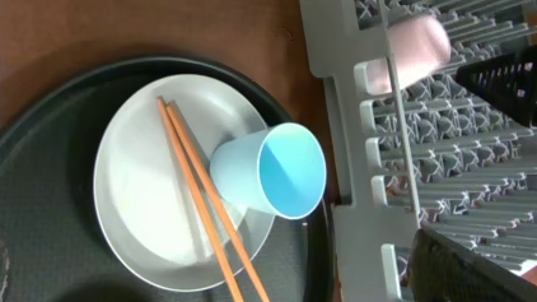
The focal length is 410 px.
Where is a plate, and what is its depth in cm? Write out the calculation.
Location: (150, 223)
Edges: (142, 280), (200, 75)
Span in the image = sqrt((200 - 142)**2 + (280 - 75)**2) = 213 px
True span ~ 18.1 cm
Distance from the camera = focal length * true span / span in the image = 410 * 18.1 / 213 = 34.8 cm
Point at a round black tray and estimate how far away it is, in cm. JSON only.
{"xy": [76, 296], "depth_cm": 31.7}
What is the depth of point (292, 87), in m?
0.476
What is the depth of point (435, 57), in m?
0.433
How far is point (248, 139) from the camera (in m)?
0.344
